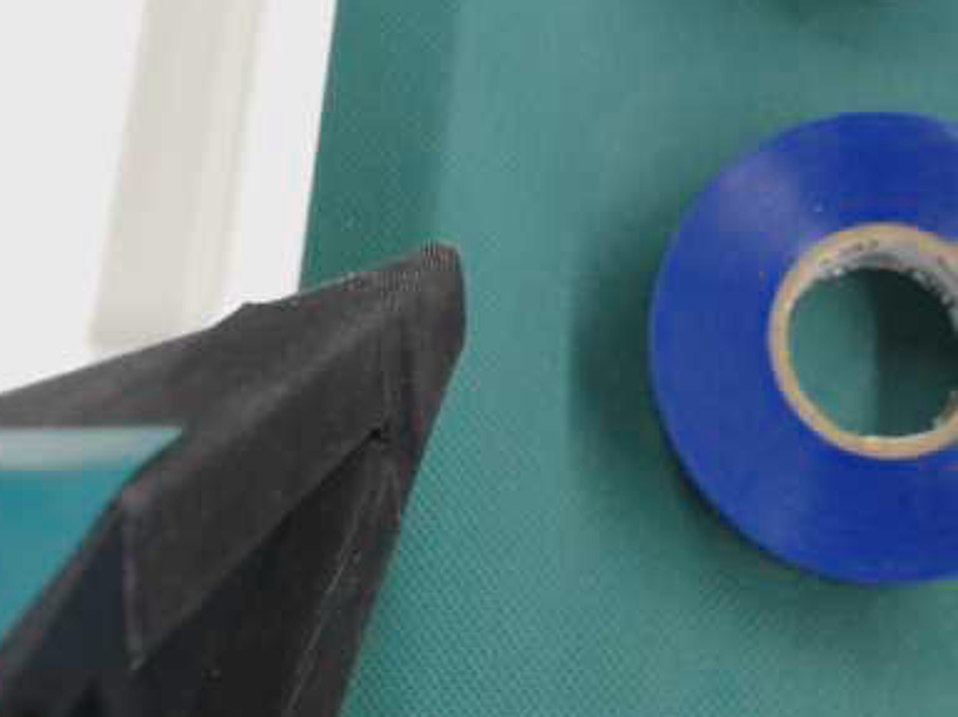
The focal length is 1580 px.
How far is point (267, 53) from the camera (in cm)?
22.7
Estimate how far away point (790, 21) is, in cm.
28.0
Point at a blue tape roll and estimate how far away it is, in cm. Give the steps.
Location: (914, 195)
Endpoints: (831, 576), (901, 115)
Apparent span = √((901 - 831)² + (576 - 115)²) = 466 px
Actual span ≈ 7.4 cm
Depth = focal length · actual span / apparent span = 1580 · 7.4 / 466 = 25.1 cm
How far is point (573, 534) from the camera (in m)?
0.254
